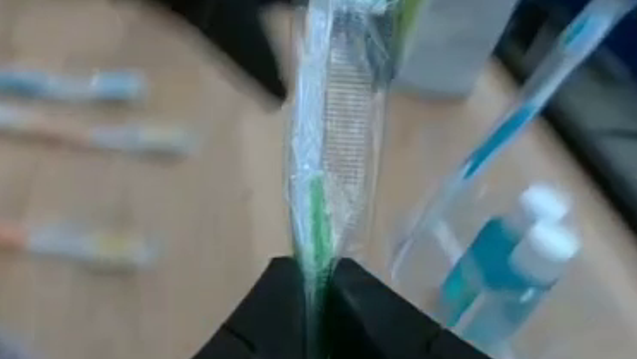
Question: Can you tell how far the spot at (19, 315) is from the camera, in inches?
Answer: 10.6

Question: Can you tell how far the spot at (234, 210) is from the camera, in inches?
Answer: 14.4

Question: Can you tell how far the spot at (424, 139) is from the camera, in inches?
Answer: 19.1

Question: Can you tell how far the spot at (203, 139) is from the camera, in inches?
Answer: 16.1

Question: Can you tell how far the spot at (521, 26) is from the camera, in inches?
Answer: 27.2

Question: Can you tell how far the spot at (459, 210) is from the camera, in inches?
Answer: 16.8

